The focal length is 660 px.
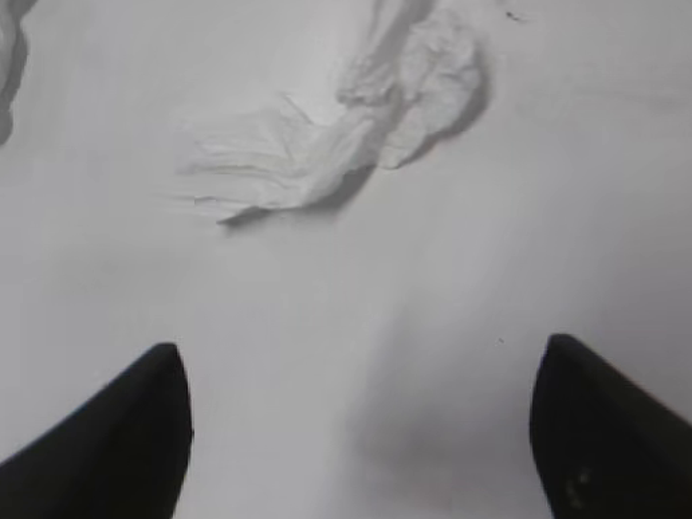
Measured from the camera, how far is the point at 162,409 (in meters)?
0.107

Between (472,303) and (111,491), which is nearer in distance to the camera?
(111,491)

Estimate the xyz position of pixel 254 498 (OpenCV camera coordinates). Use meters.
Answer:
(-0.035, 0.091, 0.252)

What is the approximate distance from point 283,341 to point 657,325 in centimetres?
13.2

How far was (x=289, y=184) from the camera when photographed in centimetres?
23.3

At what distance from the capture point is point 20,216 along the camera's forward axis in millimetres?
258

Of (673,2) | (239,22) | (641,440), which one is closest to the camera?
(641,440)

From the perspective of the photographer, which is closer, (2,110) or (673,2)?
(673,2)

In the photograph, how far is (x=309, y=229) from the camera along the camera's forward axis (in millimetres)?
239

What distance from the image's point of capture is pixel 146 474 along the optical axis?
0.101 m

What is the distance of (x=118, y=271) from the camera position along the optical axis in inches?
9.96

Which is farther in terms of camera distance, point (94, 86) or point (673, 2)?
point (94, 86)

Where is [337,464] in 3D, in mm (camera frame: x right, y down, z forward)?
(-3, 76, 246)

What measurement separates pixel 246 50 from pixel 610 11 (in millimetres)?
126

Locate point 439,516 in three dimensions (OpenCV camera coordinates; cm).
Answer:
(3.4, 9.4, 24.2)

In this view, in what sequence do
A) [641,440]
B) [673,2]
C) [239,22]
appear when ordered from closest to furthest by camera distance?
[641,440] < [673,2] < [239,22]

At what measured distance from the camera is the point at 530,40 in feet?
0.727

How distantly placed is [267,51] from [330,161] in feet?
0.167

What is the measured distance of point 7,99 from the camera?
252 millimetres

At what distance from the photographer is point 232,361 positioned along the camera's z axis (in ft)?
0.816

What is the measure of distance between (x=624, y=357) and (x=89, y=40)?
0.733 ft

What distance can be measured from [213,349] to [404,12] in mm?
138

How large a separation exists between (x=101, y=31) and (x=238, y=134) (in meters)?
0.064
